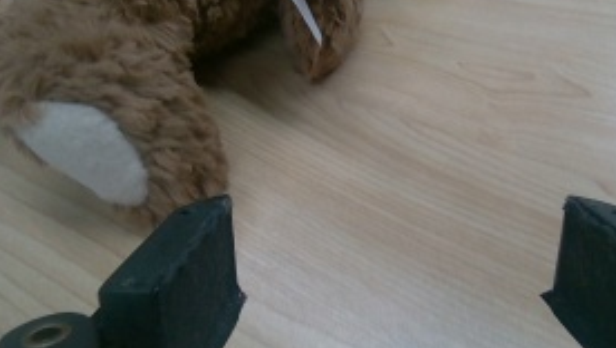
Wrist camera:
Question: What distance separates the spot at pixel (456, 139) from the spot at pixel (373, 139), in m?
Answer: They're about 0.036 m apart.

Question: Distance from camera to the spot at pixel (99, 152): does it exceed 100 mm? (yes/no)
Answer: yes

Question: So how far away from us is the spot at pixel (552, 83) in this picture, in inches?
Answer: It's roughly 8.5 in from the lens.

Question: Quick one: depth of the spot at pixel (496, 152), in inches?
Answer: Maybe 7.6 in.

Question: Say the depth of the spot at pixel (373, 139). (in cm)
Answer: It's 21.2 cm away.

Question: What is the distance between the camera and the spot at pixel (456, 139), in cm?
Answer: Its depth is about 20.3 cm.

